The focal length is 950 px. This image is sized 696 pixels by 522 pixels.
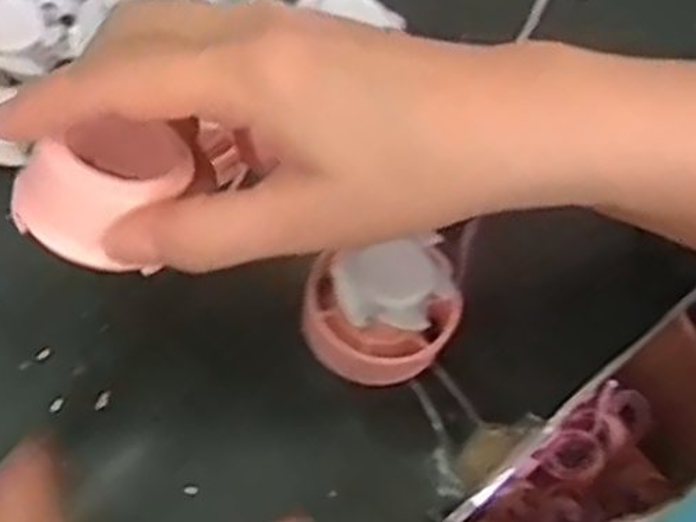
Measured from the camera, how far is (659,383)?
979mm

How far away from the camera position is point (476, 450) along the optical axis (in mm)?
363

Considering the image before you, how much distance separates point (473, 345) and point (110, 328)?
0.138m

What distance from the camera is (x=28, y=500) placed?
0.776 feet

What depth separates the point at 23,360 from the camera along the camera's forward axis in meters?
0.347

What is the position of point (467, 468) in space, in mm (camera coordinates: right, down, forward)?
(43, 77, 360)

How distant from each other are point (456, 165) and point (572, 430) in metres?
0.745

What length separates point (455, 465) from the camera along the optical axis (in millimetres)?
359

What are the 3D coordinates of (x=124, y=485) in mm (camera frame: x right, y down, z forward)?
(-80, 81, 329)

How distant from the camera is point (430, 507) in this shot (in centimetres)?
34.8

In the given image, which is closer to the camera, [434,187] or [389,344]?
[434,187]

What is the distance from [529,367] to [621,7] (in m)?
0.181

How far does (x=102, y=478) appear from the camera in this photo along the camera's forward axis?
0.328 metres

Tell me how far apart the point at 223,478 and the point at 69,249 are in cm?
11.3

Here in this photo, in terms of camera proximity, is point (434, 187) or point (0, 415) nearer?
point (434, 187)

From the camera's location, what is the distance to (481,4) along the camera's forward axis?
44.0 cm

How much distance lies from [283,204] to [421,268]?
95mm

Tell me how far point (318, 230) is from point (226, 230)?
0.025m

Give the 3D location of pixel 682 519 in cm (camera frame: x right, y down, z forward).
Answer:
(36.9, 29.7, 115.5)

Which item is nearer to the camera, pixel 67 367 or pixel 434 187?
pixel 434 187

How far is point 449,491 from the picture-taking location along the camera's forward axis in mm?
353
